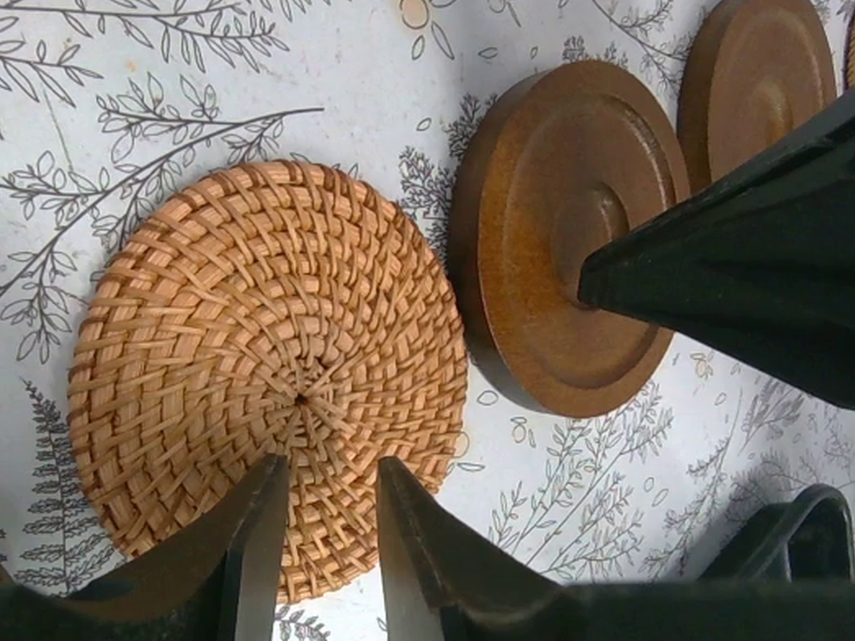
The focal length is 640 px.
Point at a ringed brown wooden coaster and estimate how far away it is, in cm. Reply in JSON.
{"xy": [574, 161], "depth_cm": 19.2}
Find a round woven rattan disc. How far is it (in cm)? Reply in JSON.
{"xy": [277, 316], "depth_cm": 14.7}
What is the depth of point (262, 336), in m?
0.146
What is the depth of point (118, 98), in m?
0.128
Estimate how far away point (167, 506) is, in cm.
13.9
